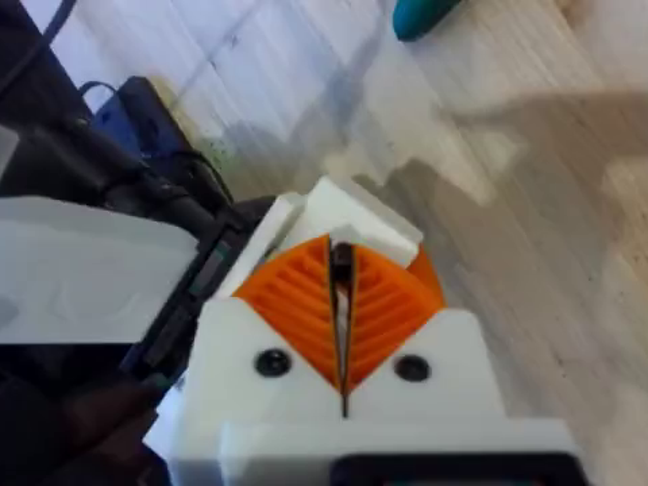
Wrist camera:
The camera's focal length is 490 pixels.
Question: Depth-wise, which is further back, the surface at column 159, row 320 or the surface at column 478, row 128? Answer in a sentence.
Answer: Checking the surface at column 159, row 320 against the surface at column 478, row 128, the farther from the camera turns out to be the surface at column 478, row 128.

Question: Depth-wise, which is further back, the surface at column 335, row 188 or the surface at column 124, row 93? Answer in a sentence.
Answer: Checking the surface at column 335, row 188 against the surface at column 124, row 93, the farther from the camera turns out to be the surface at column 124, row 93.

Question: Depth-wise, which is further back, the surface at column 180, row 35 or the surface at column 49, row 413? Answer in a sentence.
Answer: Checking the surface at column 180, row 35 against the surface at column 49, row 413, the farther from the camera turns out to be the surface at column 49, row 413.

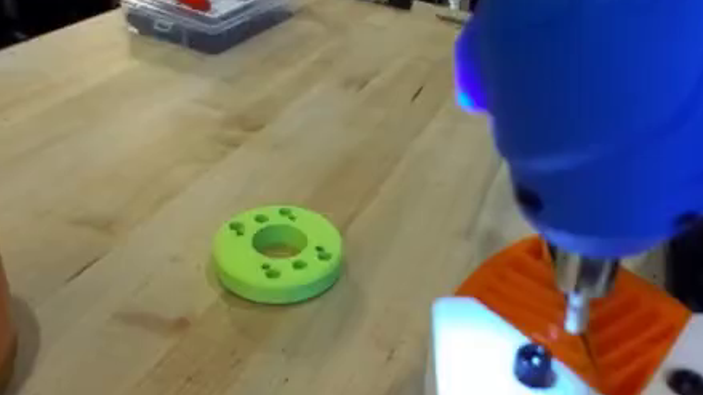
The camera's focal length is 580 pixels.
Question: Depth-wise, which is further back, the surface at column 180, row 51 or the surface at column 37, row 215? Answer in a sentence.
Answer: Checking the surface at column 180, row 51 against the surface at column 37, row 215, the farther from the camera turns out to be the surface at column 180, row 51.

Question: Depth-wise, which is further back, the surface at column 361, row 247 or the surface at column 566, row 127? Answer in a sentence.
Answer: Checking the surface at column 361, row 247 against the surface at column 566, row 127, the farther from the camera turns out to be the surface at column 361, row 247.

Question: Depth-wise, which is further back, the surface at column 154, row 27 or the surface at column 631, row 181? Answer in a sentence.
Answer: Checking the surface at column 154, row 27 against the surface at column 631, row 181, the farther from the camera turns out to be the surface at column 154, row 27.

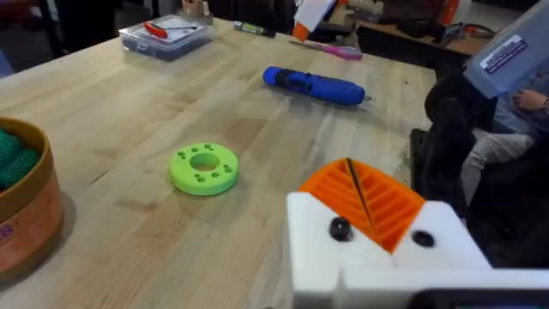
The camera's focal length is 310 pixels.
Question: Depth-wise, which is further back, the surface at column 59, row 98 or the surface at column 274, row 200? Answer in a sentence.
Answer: Checking the surface at column 59, row 98 against the surface at column 274, row 200, the farther from the camera turns out to be the surface at column 59, row 98.

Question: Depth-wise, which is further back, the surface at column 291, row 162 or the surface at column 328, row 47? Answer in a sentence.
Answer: Checking the surface at column 291, row 162 against the surface at column 328, row 47, the farther from the camera turns out to be the surface at column 328, row 47.

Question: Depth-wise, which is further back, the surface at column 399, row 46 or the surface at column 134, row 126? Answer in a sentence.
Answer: Checking the surface at column 399, row 46 against the surface at column 134, row 126, the farther from the camera turns out to be the surface at column 399, row 46.

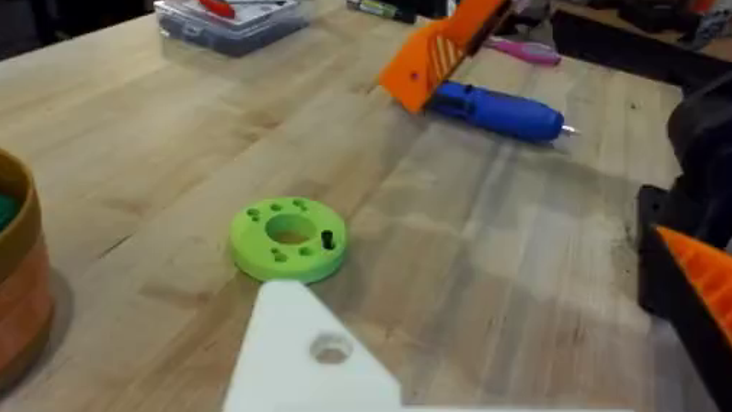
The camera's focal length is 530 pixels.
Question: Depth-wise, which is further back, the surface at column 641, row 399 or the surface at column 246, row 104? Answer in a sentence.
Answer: Checking the surface at column 641, row 399 against the surface at column 246, row 104, the farther from the camera turns out to be the surface at column 246, row 104.

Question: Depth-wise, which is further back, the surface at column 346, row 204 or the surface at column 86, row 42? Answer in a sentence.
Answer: Checking the surface at column 346, row 204 against the surface at column 86, row 42, the farther from the camera turns out to be the surface at column 86, row 42.

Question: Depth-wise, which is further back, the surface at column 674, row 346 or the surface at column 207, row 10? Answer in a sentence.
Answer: Checking the surface at column 674, row 346 against the surface at column 207, row 10, the farther from the camera turns out to be the surface at column 207, row 10.

